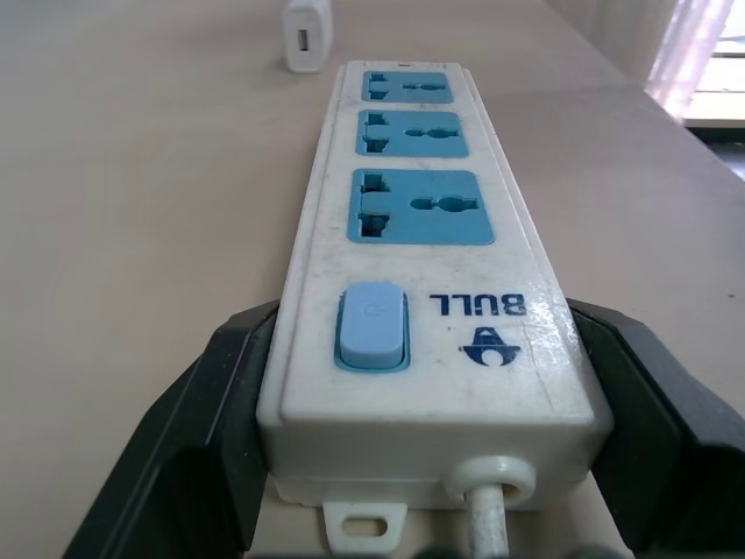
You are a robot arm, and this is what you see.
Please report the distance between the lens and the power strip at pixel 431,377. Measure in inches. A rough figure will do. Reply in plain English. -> I'd say 3 in.
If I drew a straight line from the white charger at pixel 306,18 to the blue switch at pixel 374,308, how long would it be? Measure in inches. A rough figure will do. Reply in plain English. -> roughly 9 in
